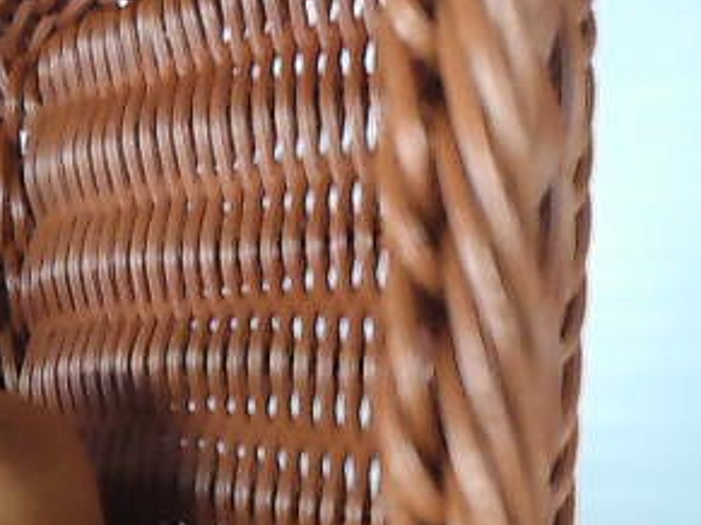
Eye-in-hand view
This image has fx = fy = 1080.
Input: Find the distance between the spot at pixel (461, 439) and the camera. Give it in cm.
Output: 9.9
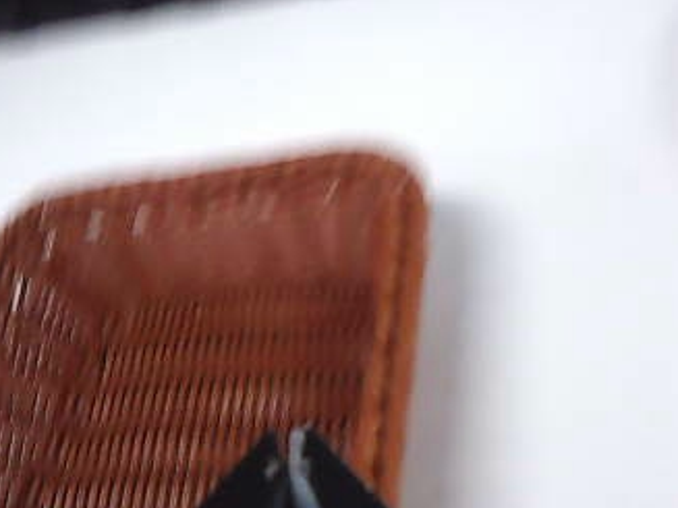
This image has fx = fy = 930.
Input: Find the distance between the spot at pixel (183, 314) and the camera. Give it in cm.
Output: 40.4
